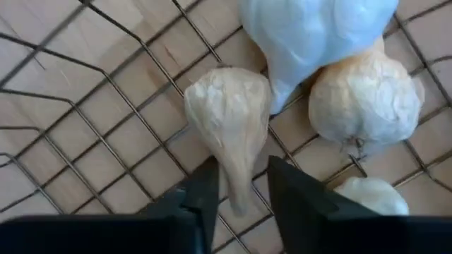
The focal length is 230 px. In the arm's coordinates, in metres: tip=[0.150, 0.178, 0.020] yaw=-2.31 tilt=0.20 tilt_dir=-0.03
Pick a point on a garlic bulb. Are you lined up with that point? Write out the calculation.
Garlic bulb: pixel (229, 112)
Where the gripper would land: (247, 165)
Offset right in the picture ≈ -0.007 m
Offset up in the picture ≈ 0.026 m
Picture right, in the arm's axes = (cos(yaw), sin(yaw)) = (cos(-2.31), sin(-2.31)) = (-0.674, -0.739)
Picture up, in the arm's axes = (-sin(yaw), cos(yaw)) = (0.739, -0.674)
Move = offset right × picture right + offset up × picture up = -0.007 × (-0.674, -0.739) + 0.026 × (0.739, -0.674) = (0.024, -0.012) m
Target = tip + move = (0.150, 0.178) + (0.024, -0.012) = (0.174, 0.166) m
Distance to move = √(0.024² + (-0.012)²) = 0.027 m
Lined up (within 0.02 m)? 0.027 ≥ 0.02, so no
